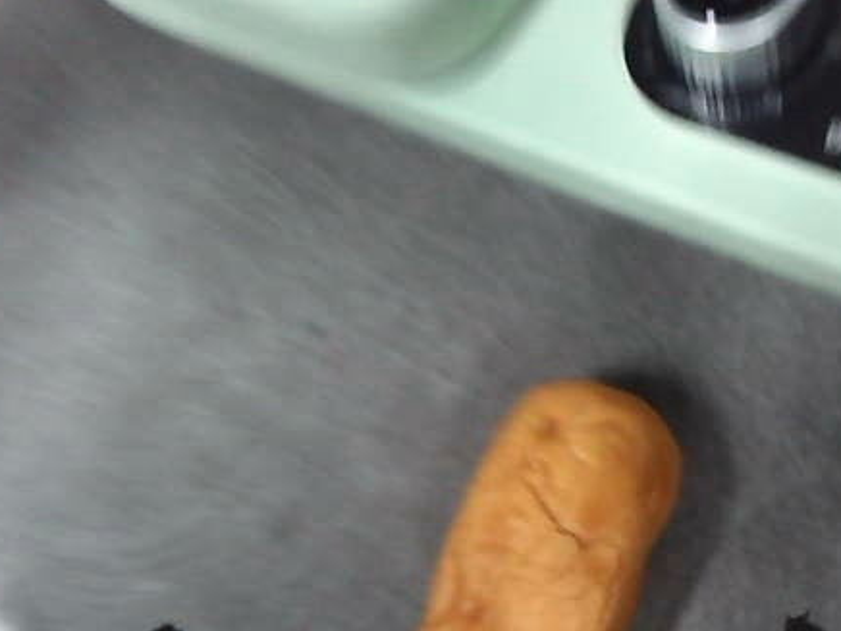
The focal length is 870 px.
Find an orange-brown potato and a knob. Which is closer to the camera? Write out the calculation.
Orange-brown potato: at (571, 494), depth ≈ 19.9 cm
Knob: at (733, 39), depth ≈ 17.3 cm
Compare the depths: 17.3 < 19.9
Closer to the camera: knob
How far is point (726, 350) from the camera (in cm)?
23.6
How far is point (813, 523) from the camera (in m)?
0.223
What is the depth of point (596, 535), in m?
0.196
